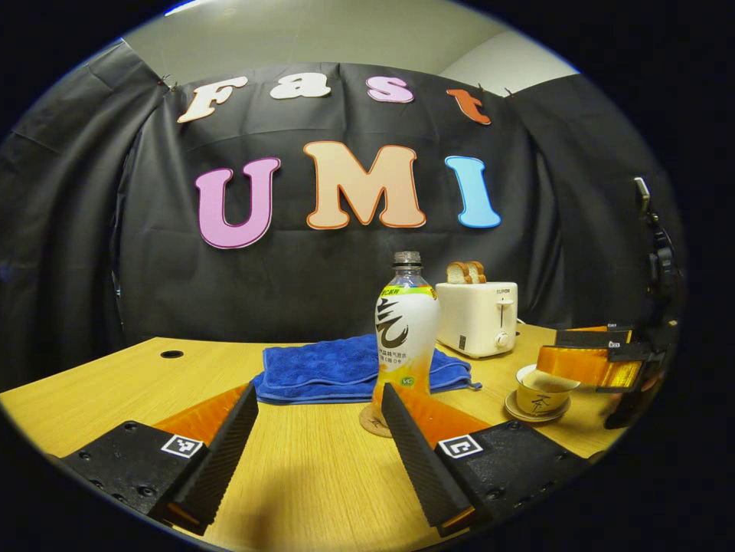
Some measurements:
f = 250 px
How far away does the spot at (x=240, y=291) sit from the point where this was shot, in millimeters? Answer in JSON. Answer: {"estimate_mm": 662}
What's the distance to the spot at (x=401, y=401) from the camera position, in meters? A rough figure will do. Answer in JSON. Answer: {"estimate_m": 0.12}
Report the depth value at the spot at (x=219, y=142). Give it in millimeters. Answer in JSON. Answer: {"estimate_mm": 652}
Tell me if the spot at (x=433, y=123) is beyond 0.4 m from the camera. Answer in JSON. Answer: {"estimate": true}
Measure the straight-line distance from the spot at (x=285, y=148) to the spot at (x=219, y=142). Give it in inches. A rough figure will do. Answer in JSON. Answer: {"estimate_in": 11}
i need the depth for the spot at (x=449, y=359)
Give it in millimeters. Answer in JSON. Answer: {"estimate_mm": 386}
